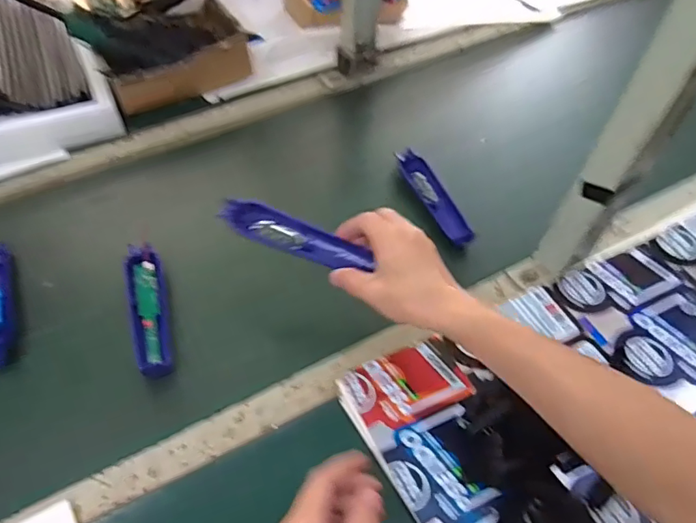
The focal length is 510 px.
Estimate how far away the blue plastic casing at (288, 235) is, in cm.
50.9
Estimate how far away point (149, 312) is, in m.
0.538
